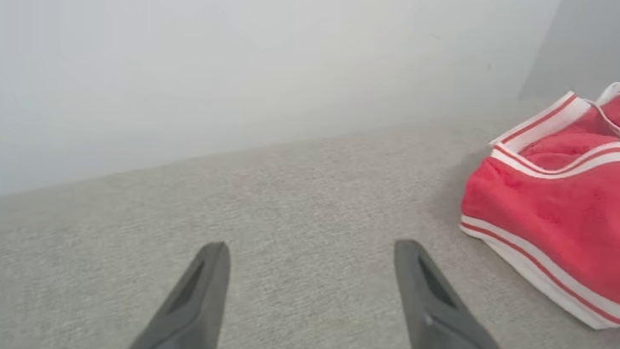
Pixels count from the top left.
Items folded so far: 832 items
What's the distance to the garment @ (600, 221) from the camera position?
0.237 m
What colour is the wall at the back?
The wall is a pale greyish white.
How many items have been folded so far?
832 items
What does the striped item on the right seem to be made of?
It seems to be made of soft fabric.
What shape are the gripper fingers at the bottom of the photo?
Tapered, with blunt tips
